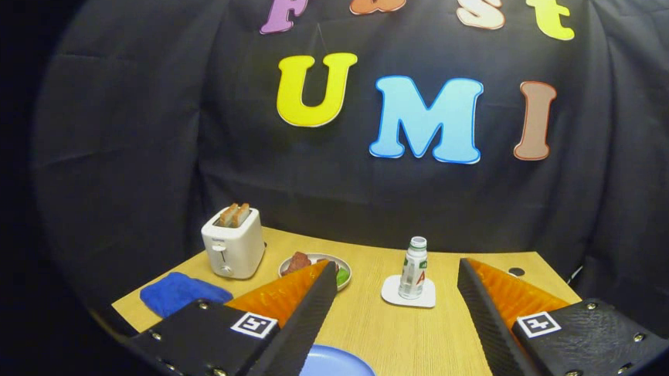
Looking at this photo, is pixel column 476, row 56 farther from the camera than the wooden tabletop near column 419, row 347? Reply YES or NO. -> YES
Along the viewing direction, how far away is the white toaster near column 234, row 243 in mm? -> Somewhere near 616 mm.
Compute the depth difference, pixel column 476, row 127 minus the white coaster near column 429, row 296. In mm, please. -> It's 100 mm deeper.
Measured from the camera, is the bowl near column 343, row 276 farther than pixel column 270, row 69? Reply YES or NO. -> NO
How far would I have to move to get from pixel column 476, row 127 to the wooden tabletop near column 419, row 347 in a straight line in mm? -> That's roughly 710 mm.
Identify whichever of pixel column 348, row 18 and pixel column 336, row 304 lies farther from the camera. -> The more distant is pixel column 348, row 18.
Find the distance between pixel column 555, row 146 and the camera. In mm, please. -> It's 569 mm away.
